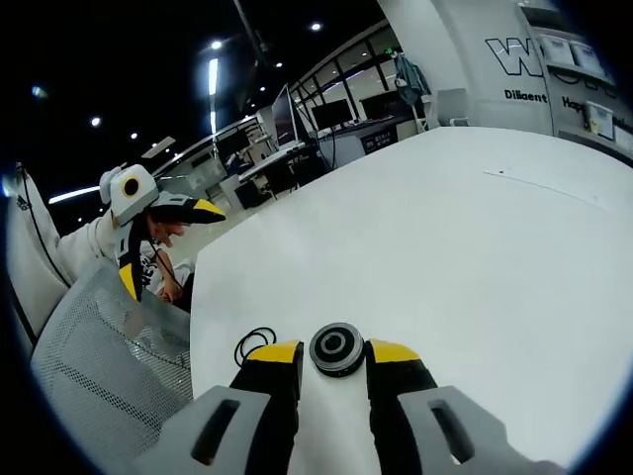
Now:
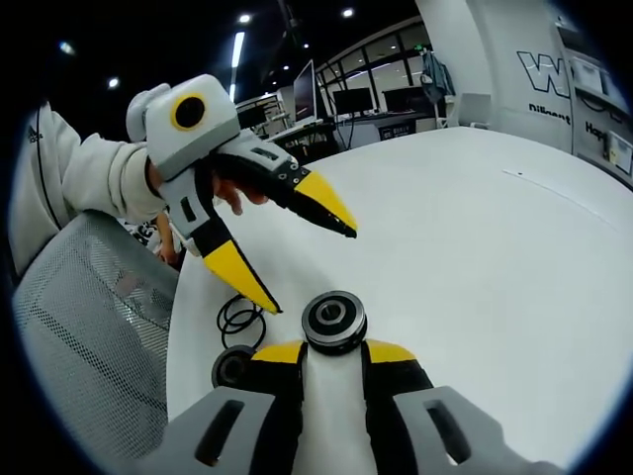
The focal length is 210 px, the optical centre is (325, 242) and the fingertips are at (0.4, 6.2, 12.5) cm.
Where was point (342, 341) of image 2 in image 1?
[344, 366]
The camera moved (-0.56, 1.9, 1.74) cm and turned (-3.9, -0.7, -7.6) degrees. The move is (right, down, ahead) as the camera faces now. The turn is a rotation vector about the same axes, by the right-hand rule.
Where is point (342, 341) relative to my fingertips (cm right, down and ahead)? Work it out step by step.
In image 1: (344, 366)
Lens distortion: too large to triangulate
Depth ≈ 11.3 cm
Right of the camera ≈ 1.0 cm
Down from the camera ≈ 5.8 cm
From the fingertips = (right, down, depth) - fingertips = (1.0, 5.8, 11.3) - (0.4, 6.2, 12.5) = (0.6, -0.4, -1.2) cm
Between the fingers? yes
